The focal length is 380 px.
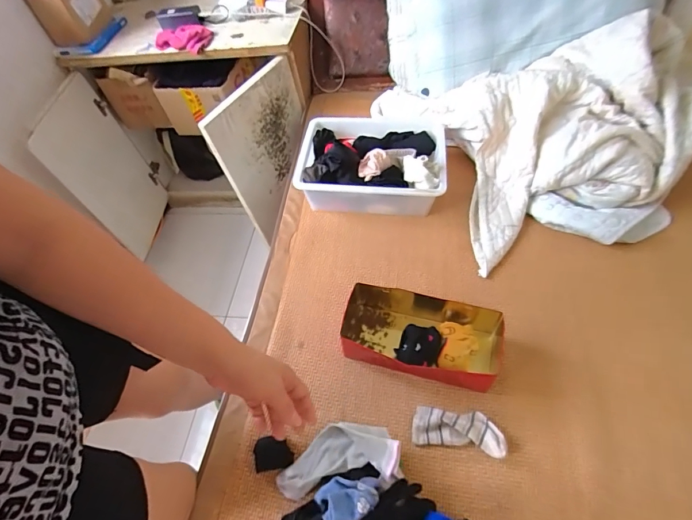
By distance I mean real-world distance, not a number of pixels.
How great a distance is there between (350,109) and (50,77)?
0.940 metres

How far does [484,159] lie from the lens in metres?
0.922

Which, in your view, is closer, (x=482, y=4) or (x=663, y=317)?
(x=663, y=317)

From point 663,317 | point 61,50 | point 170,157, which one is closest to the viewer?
point 663,317

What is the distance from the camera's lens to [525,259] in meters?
0.854

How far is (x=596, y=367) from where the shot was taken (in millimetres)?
716

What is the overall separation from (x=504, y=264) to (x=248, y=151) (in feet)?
2.573

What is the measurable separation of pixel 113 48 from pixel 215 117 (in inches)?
19.91

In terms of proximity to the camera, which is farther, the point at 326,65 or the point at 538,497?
the point at 326,65

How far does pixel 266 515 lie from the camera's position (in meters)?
0.615

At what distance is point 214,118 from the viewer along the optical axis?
986 mm

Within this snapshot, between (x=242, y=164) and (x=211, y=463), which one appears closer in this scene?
(x=211, y=463)

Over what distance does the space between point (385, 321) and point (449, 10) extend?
0.823 metres

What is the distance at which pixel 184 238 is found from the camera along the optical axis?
5.620 ft

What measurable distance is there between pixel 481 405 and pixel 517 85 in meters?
0.732

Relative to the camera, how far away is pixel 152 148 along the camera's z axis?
4.989 feet

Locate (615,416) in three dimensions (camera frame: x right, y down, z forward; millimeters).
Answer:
(471, 272, 661)

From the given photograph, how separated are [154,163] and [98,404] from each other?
1.190 metres

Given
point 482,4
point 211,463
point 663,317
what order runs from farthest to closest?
1. point 482,4
2. point 663,317
3. point 211,463

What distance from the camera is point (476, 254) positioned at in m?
0.881

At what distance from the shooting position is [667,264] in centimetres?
80.2

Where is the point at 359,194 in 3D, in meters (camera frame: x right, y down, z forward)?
(0.032, -0.155, 0.890)

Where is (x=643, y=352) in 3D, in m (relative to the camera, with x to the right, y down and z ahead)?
(0.562, 0.174, 0.715)
